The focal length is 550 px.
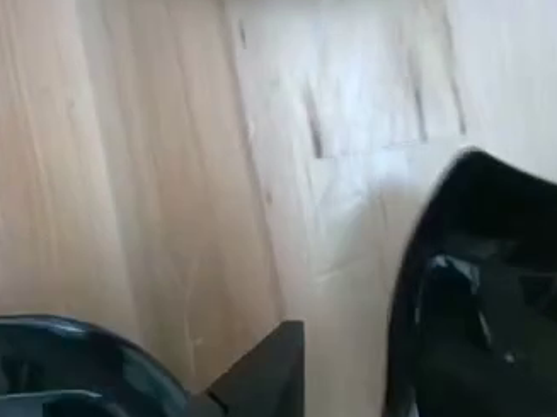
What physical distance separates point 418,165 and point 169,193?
0.201 ft

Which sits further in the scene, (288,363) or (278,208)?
(278,208)

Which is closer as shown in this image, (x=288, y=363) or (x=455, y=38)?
(x=288, y=363)

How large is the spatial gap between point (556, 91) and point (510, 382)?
0.308 ft

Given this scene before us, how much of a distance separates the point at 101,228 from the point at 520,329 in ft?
0.336

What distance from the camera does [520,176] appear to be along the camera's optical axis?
12.7 centimetres

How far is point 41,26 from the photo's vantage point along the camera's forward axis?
133 mm

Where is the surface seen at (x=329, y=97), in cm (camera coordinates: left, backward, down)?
(-1.3, -13.7, -2.7)

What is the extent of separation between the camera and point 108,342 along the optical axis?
12.0cm

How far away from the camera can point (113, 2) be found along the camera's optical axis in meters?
0.135

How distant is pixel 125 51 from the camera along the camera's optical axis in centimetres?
13.4

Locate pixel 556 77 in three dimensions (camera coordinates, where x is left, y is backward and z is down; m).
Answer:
(-0.071, -0.141, -0.034)

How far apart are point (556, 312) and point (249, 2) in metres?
0.104

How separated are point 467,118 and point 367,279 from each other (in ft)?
0.158

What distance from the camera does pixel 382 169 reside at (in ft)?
0.452

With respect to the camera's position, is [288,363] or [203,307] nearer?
[288,363]

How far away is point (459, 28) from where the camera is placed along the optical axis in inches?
5.51

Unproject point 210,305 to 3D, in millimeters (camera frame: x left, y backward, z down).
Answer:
(16, -134, 24)

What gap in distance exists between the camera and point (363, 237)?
0.449 feet

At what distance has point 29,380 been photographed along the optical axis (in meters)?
0.113

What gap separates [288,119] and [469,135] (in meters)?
0.046
